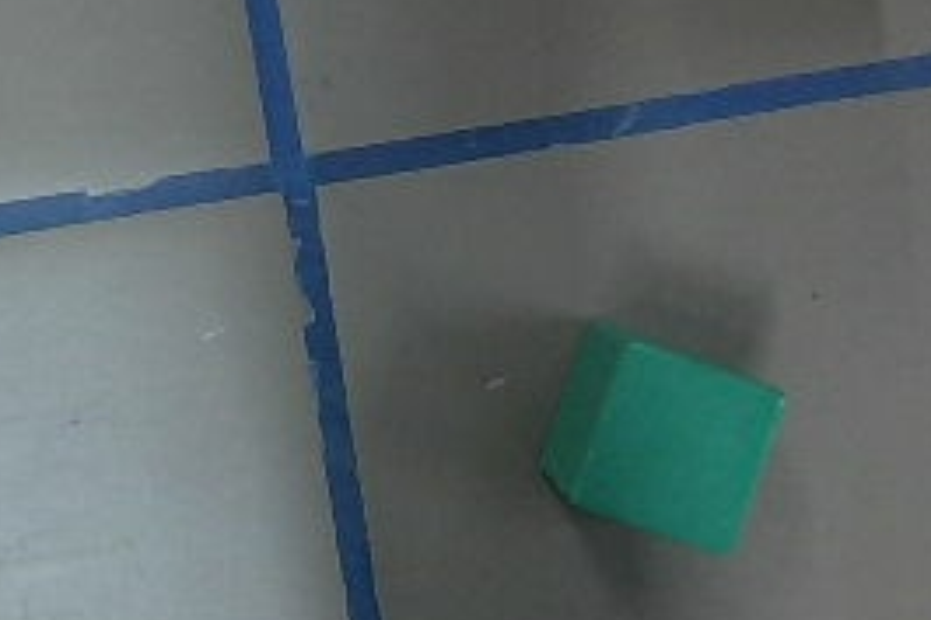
Looking at this photo, what's the depth of the green cube at [666, 439]?
A) 0.242 m
B) 0.071 m
C) 0.448 m
D) 0.131 m
=> C) 0.448 m
For my lab report, what is the width of the green cube at [666, 439]?
A) 0.120 m
B) 0.060 m
=> B) 0.060 m
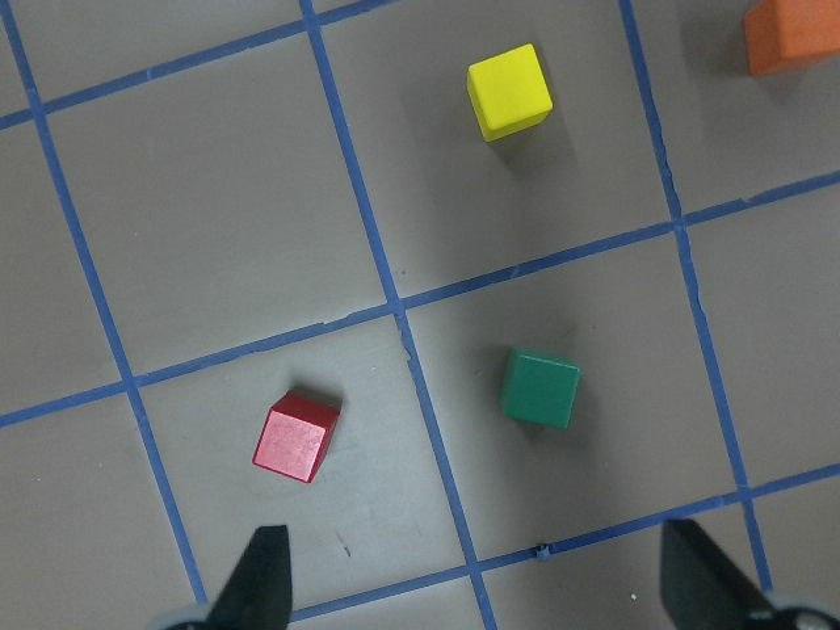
Looking at this photo, what's the depth of the green cube at [541, 383]?
A) 0.286 m
B) 0.457 m
C) 0.179 m
=> B) 0.457 m
For my lab report, what is the width of the red block at [298, 427]?
A) 0.106 m
B) 0.051 m
=> B) 0.051 m
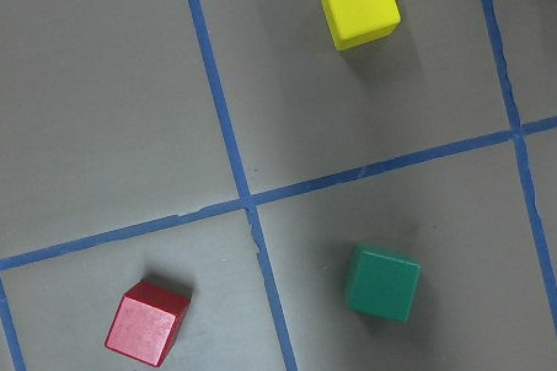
Looking at this photo, what's the depth of the red block at [149, 316]?
A) 0.303 m
B) 0.457 m
C) 0.201 m
=> B) 0.457 m
